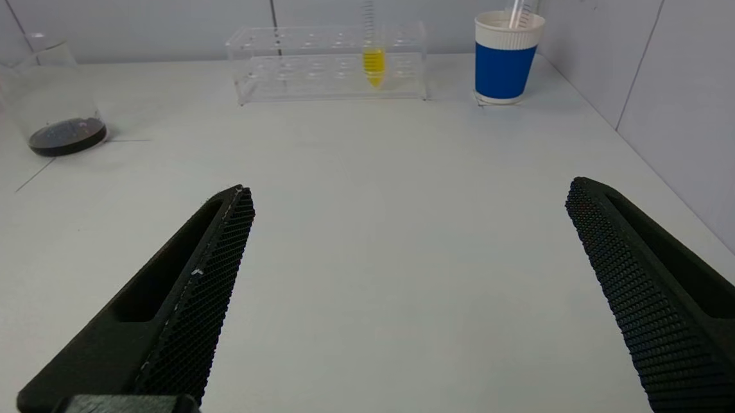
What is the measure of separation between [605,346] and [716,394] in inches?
7.52

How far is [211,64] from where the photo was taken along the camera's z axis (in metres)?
0.651

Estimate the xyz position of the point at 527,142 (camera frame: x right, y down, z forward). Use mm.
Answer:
(164, -65, 422)

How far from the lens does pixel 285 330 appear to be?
253 mm

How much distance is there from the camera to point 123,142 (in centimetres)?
46.0

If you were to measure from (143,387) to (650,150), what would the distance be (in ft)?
1.452

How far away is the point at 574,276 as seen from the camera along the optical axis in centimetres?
27.6

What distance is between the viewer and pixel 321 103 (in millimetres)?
519

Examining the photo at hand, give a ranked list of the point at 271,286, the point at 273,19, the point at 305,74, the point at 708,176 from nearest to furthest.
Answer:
the point at 271,286 → the point at 708,176 → the point at 305,74 → the point at 273,19

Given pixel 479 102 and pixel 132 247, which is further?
pixel 479 102

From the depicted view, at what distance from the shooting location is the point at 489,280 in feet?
0.907

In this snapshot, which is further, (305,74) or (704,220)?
(305,74)

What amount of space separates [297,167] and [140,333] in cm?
33.7

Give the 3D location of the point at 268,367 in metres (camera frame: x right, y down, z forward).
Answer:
(-0.055, 0.090, 0.233)

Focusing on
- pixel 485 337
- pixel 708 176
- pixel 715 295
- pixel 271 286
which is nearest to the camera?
pixel 715 295

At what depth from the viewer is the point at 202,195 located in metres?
0.370

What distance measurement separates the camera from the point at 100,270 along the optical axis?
0.990 feet

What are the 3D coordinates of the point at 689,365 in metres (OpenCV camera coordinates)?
(0.057, 0.028, 0.071)

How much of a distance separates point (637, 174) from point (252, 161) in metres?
0.360

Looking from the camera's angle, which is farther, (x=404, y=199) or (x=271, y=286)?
(x=404, y=199)

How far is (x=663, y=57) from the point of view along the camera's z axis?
359 mm

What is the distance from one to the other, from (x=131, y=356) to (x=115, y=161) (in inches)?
16.72

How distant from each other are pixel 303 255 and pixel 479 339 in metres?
0.135
